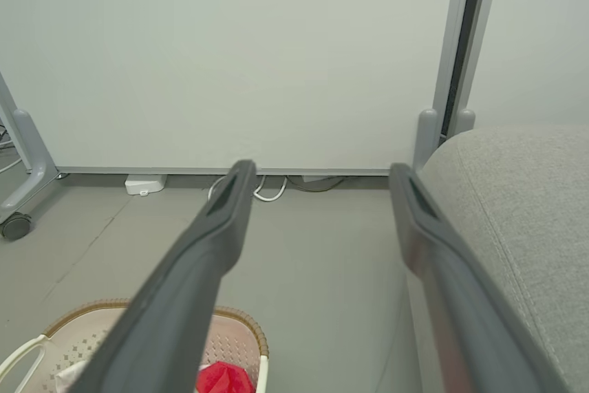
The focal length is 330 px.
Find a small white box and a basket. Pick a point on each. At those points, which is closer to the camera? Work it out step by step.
Small white box: at (142, 183), depth ~ 86.1 cm
Basket: at (69, 341), depth ~ 41.8 cm
Compare the depths: 41.8 < 86.1
Answer: basket
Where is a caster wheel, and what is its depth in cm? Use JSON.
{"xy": [14, 228], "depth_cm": 72.3}
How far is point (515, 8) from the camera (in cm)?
60.3
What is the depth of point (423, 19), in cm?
62.4
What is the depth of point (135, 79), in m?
0.71
